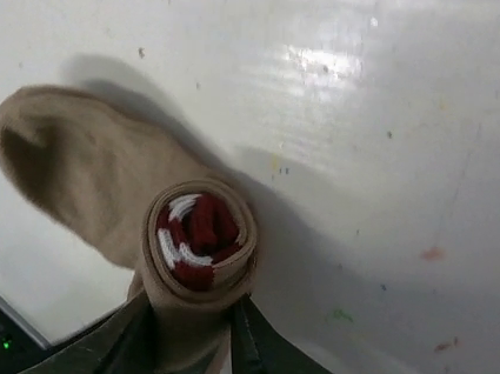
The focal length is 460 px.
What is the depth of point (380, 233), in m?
0.12
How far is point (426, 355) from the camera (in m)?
0.13
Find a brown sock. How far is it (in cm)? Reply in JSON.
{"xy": [100, 169], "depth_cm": 17.9}
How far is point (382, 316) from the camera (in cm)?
13.0
